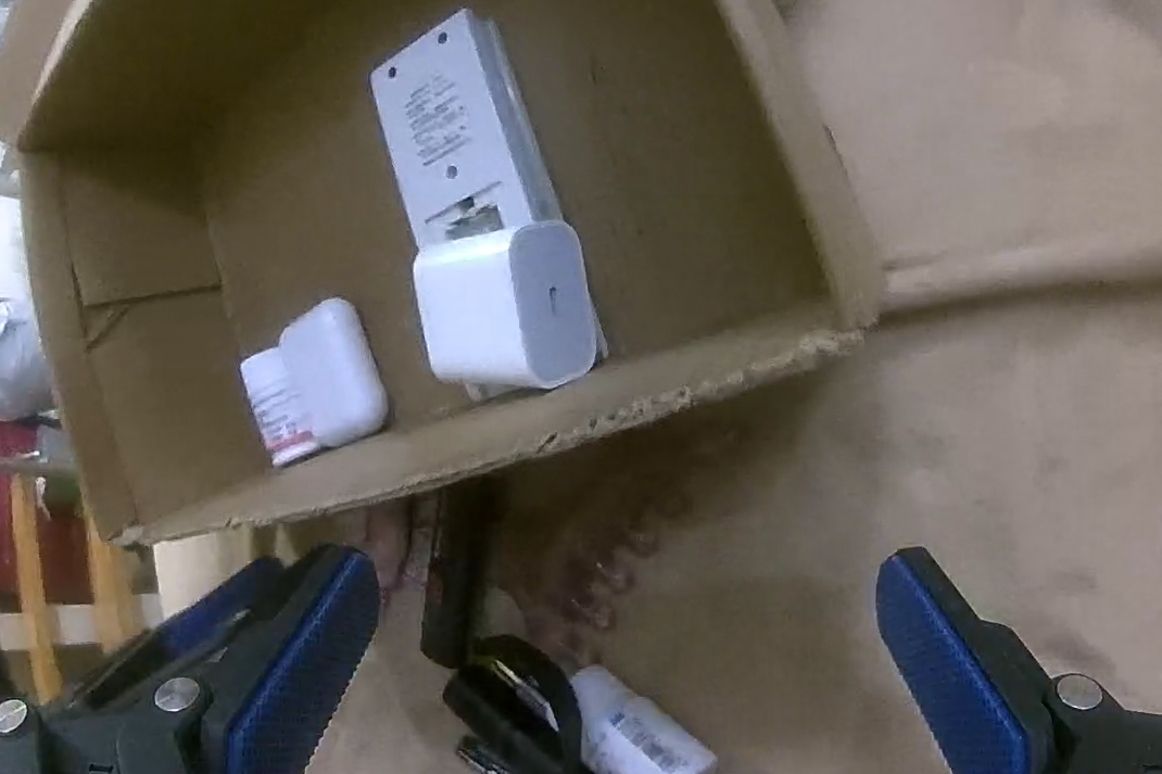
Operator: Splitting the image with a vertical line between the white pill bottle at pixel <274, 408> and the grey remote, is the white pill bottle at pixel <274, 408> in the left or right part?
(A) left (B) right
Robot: A
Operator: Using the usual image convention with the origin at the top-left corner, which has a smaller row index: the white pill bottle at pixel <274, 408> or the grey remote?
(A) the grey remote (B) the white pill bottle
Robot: A
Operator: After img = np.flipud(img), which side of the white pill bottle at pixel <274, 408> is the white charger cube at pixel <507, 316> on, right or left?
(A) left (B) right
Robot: B
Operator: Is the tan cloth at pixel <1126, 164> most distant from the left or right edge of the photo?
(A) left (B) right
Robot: A
